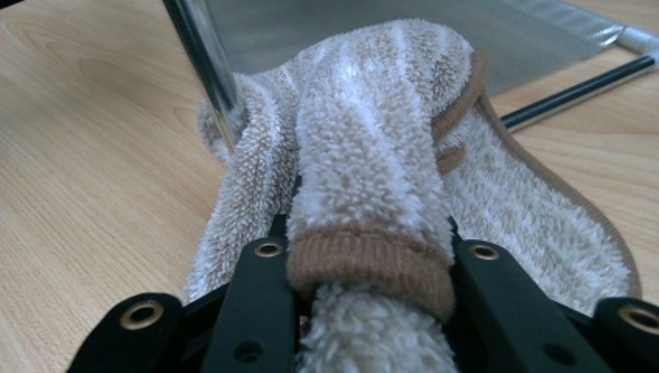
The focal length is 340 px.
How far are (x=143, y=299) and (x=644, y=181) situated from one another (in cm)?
20.4

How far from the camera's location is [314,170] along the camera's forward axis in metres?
0.09

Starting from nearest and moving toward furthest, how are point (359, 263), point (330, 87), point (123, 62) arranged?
1. point (359, 263)
2. point (330, 87)
3. point (123, 62)

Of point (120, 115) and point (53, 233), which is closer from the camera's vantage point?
point (53, 233)

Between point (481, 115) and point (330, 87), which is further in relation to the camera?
point (481, 115)

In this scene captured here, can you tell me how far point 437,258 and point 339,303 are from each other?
23mm

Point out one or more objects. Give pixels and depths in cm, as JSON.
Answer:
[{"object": "fluffy beige-and-white striped towel", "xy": [373, 117], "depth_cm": 9.1}]

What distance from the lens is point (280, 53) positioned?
10.06 inches

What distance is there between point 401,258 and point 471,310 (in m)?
0.02

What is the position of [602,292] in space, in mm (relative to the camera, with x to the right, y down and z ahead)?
(82, 32, 100)

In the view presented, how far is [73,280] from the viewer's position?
14.6cm

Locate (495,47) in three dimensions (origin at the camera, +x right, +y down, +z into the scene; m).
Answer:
(0.117, -0.098, 0.237)

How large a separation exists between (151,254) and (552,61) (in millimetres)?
263

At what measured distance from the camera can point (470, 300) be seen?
65 mm

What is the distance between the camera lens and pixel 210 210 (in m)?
0.17

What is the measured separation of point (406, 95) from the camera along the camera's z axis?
0.10m

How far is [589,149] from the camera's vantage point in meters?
0.17

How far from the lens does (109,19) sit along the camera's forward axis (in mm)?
323
